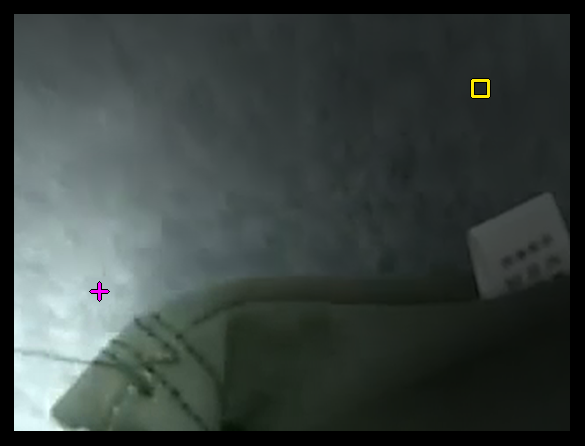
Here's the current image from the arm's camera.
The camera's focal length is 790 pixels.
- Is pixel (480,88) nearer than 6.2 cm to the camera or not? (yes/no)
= no
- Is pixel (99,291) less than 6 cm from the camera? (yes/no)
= no
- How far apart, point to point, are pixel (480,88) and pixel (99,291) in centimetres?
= 7.6
